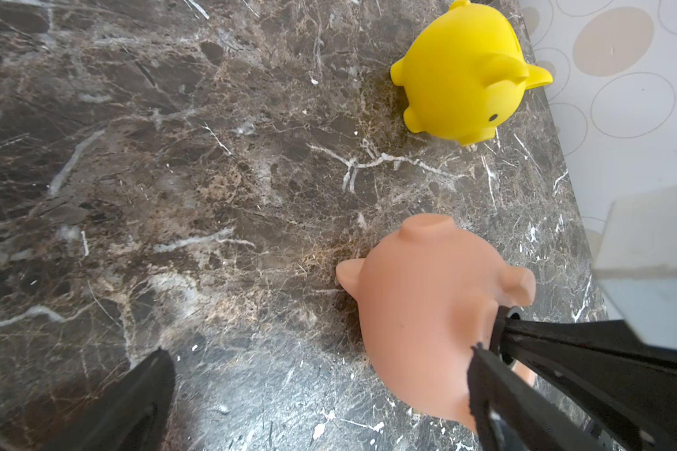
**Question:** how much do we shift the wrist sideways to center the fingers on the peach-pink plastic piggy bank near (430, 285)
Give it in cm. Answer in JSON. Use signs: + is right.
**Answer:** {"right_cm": 6.3}

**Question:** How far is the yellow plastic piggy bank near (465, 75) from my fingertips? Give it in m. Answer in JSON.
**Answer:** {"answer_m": 0.251}

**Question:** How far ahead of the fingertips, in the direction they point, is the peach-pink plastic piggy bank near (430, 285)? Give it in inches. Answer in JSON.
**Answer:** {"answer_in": 2.6}

